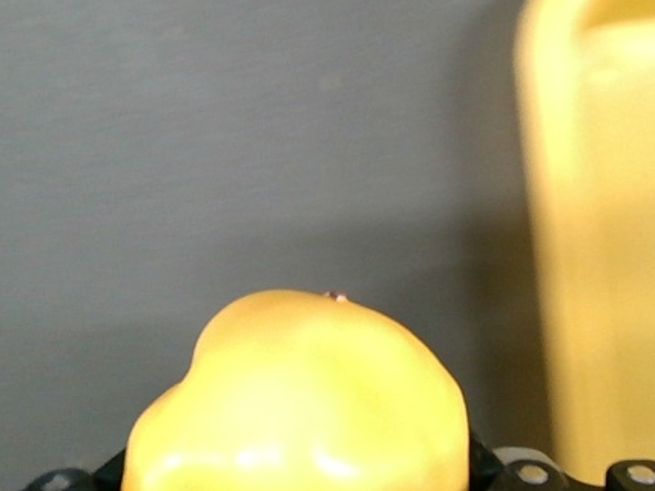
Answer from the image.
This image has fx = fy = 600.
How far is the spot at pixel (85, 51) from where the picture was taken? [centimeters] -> Looks like 19.6 centimeters.
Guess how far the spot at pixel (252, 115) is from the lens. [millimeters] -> The spot at pixel (252, 115) sits about 200 millimeters away.
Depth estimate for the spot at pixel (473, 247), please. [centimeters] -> 20.8 centimeters, roughly.
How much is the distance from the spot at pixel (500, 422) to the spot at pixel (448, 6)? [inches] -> Estimated: 5.9 inches.
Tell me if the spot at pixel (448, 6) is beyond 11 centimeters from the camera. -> Yes.
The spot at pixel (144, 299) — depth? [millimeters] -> It's about 209 millimeters away.
